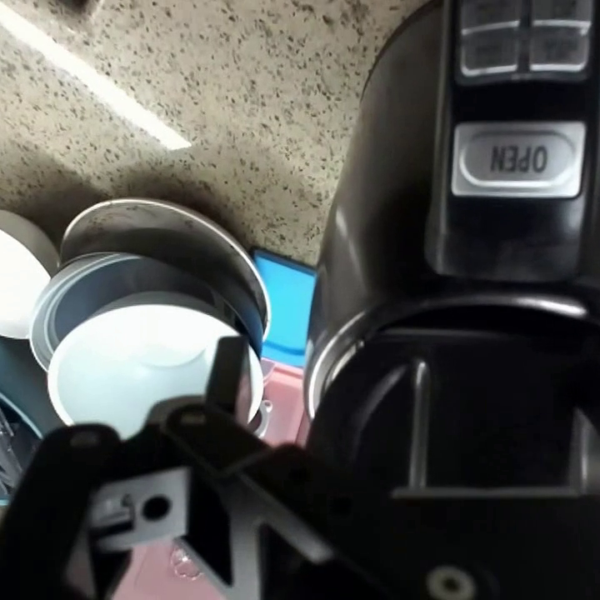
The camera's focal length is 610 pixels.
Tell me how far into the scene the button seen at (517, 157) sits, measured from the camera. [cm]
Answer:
The estimated depth of the button seen at (517, 157) from the camera is 14.9 centimeters.
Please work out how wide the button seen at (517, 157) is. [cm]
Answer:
The breadth of the button seen at (517, 157) is about 1.8 centimeters.
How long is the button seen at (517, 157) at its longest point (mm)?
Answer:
Tip to tip, the button seen at (517, 157) measures about 30 millimeters.
